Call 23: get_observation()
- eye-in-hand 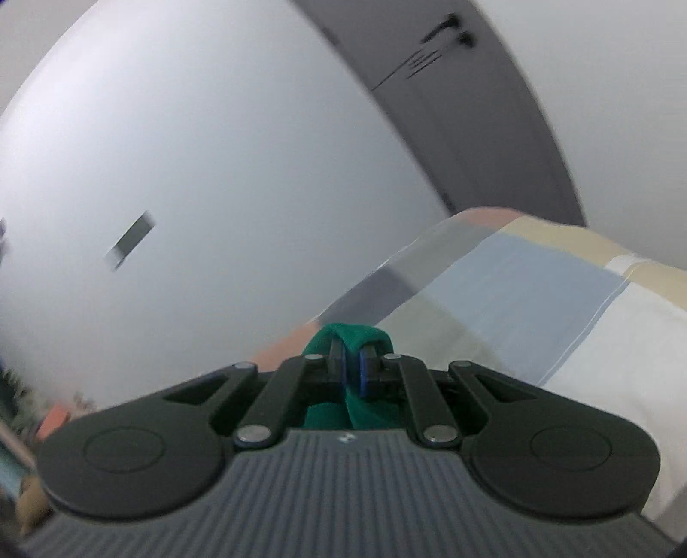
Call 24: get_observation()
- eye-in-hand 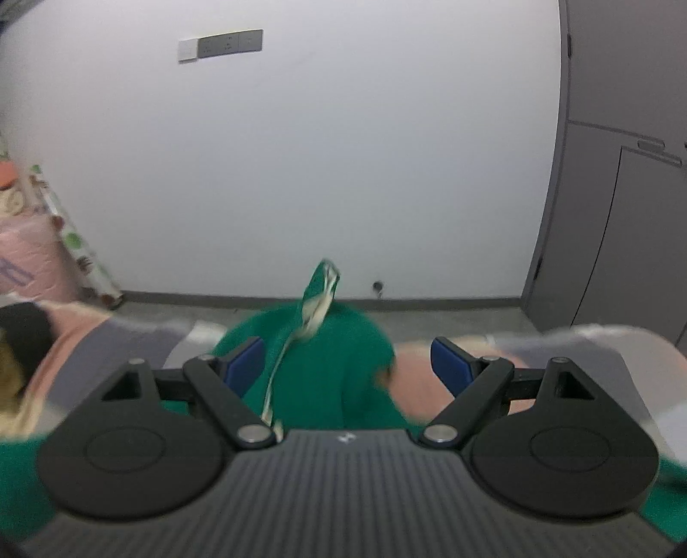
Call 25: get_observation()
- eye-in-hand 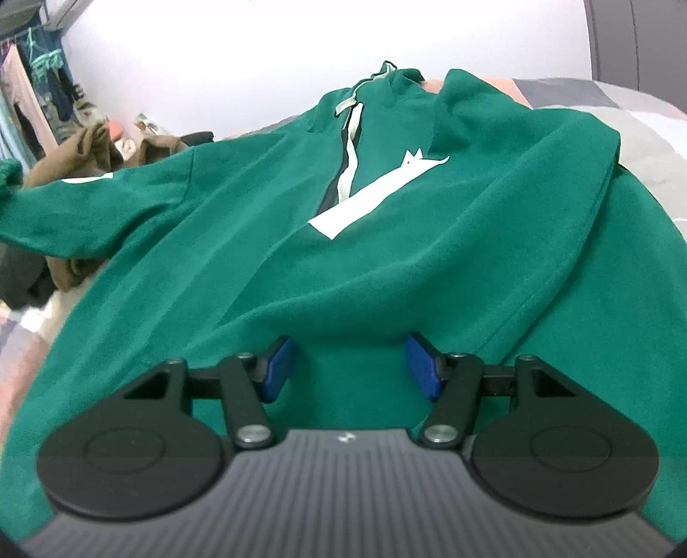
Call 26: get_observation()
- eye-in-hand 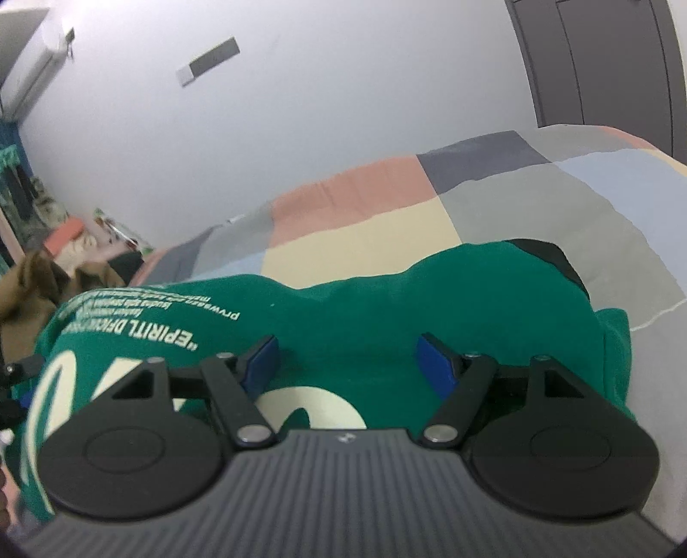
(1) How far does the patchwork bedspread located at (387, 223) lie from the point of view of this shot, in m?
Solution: 0.34 m
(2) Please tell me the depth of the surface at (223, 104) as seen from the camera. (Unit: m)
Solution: 1.25 m
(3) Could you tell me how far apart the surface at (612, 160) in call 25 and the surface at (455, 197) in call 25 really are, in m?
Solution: 0.12 m
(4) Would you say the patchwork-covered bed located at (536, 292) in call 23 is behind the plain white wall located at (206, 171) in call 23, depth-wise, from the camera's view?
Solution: no
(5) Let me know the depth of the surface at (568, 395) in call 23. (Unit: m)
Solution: 0.17 m
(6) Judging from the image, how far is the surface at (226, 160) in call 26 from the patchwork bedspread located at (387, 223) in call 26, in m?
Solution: 1.32 m
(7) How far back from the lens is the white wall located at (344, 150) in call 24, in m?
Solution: 1.15 m
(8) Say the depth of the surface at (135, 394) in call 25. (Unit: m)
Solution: 0.07 m
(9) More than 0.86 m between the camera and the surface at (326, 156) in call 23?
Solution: yes
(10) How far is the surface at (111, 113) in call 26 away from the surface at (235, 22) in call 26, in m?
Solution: 0.85 m
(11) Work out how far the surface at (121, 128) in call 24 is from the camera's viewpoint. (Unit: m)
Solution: 1.02 m
